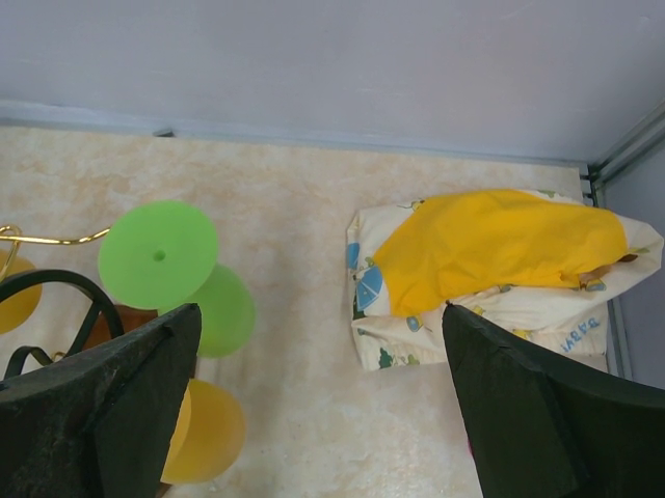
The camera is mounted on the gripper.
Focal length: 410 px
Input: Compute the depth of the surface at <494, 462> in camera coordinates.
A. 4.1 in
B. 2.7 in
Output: A. 4.1 in
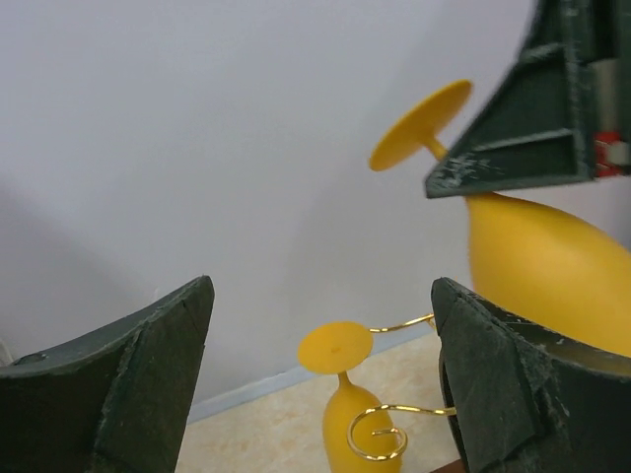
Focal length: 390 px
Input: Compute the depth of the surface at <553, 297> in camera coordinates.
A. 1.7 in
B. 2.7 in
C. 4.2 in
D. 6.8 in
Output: D. 6.8 in
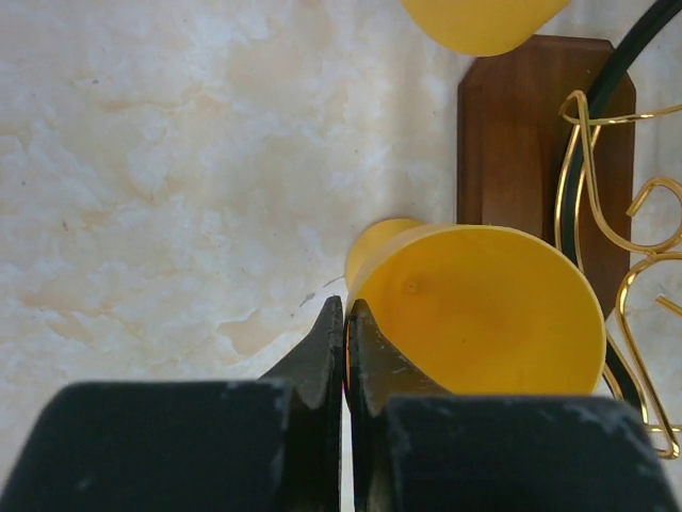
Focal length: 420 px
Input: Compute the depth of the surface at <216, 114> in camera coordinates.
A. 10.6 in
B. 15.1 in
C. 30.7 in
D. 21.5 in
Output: A. 10.6 in
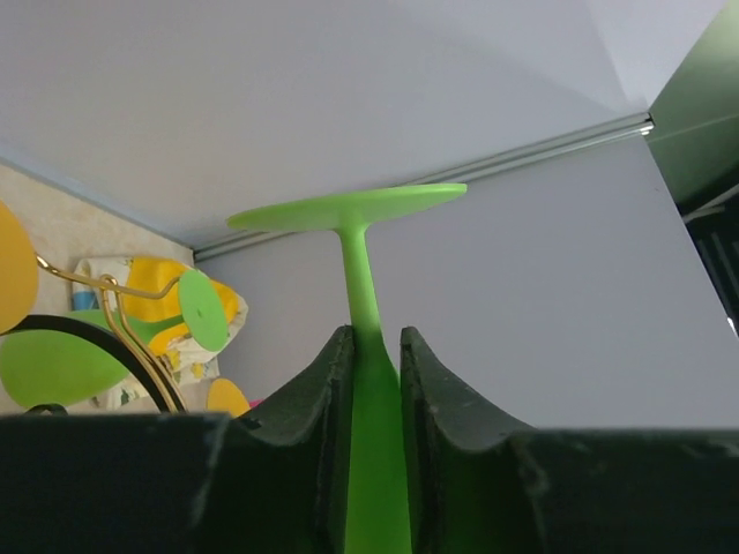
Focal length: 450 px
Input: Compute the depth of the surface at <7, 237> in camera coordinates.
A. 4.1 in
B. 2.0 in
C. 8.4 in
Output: C. 8.4 in
